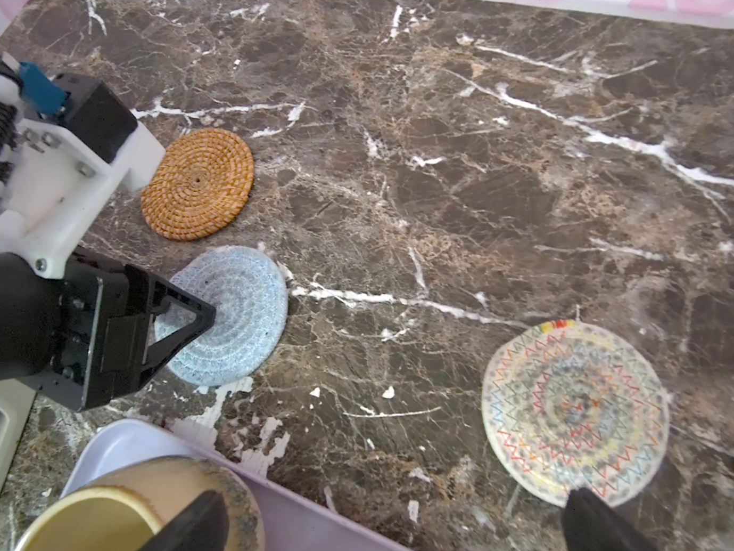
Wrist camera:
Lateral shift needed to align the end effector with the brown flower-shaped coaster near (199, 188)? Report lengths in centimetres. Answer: left: 16.5 centimeters
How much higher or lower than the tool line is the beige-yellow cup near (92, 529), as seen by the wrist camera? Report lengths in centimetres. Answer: down: 8.7 centimeters
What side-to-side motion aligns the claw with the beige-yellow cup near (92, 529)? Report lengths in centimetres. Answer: left: 14.8 centimeters
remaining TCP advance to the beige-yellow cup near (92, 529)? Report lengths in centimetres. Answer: 5.2 centimeters
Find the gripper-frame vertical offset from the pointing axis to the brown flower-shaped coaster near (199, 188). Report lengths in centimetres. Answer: up: 3.1 centimeters
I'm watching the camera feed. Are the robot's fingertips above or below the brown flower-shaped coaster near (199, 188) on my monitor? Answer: below
